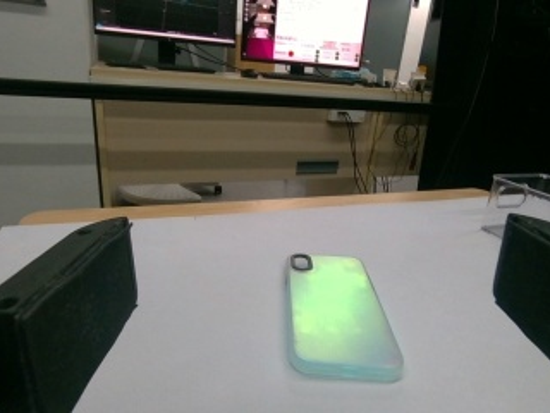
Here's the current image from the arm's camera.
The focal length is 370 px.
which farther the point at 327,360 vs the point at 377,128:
The point at 377,128.
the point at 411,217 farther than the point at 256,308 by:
0.22 metres.
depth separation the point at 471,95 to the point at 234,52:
0.43 metres.
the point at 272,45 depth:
1.76 metres.
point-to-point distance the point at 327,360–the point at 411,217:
0.33 metres.
